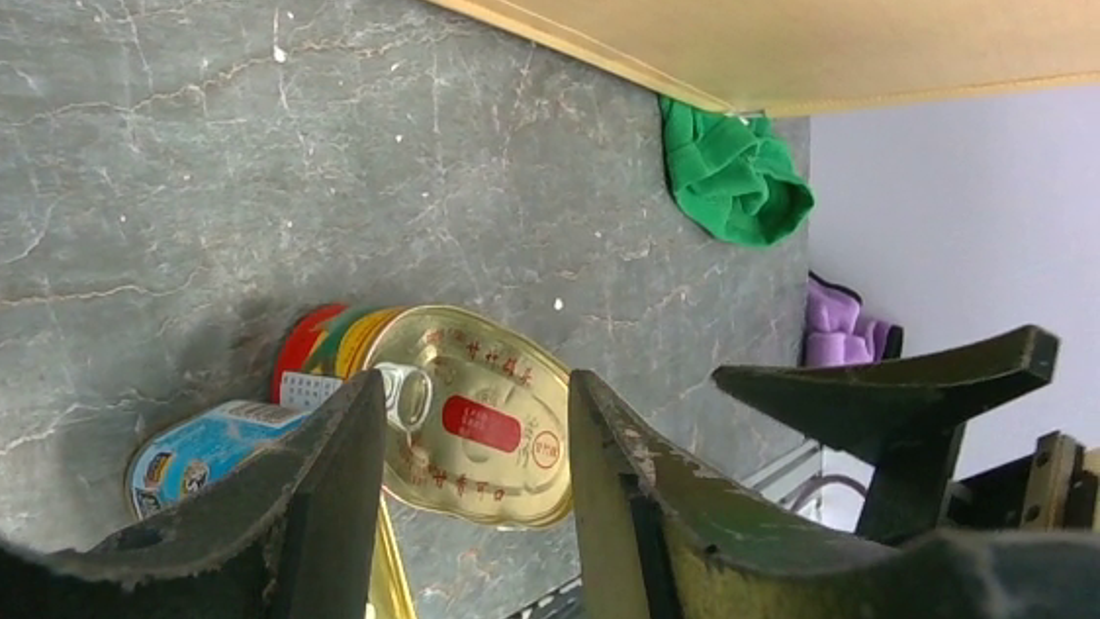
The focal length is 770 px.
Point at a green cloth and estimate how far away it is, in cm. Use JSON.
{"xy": [736, 183], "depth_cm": 51.4}
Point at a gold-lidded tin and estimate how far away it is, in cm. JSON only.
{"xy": [484, 461], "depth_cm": 28.2}
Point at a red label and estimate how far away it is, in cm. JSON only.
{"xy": [476, 422], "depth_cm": 27.8}
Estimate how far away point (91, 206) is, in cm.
20.7
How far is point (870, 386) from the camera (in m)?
0.283
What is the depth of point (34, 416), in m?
0.197
